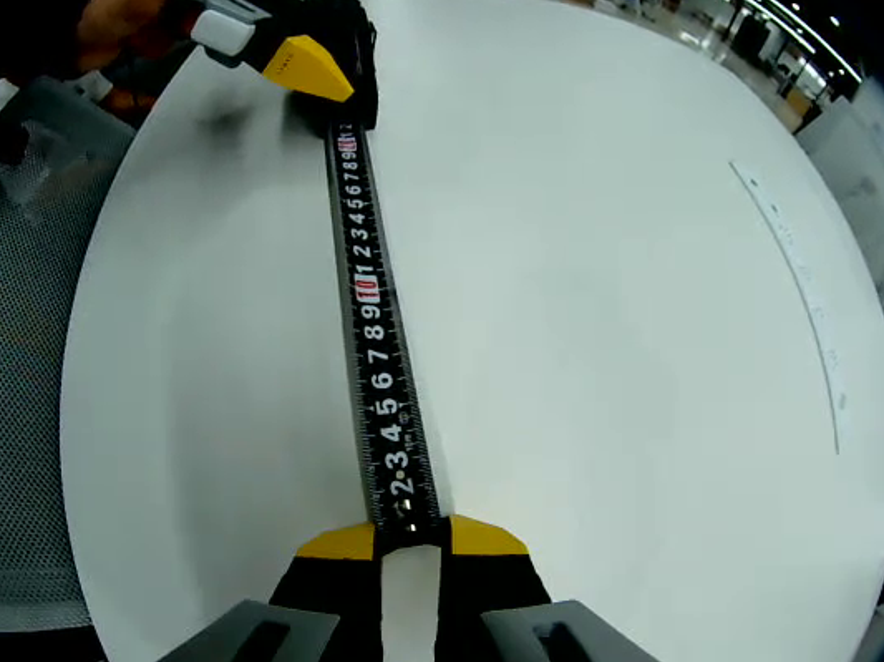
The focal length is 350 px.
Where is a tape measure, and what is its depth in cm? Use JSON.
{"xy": [393, 447], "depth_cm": 11.1}
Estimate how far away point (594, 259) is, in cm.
15.8
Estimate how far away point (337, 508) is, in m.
0.126
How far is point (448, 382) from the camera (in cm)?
14.0
